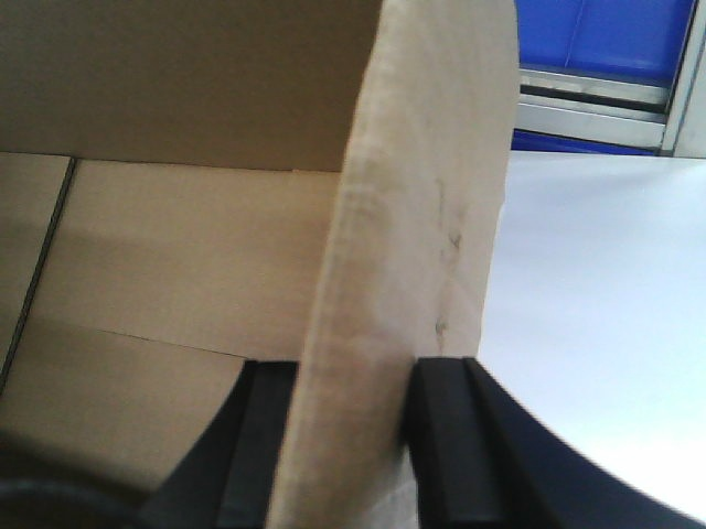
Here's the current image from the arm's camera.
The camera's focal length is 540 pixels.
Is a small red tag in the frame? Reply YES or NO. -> NO
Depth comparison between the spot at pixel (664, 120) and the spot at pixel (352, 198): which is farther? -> spot at pixel (664, 120)
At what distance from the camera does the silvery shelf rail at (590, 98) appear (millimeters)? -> 731
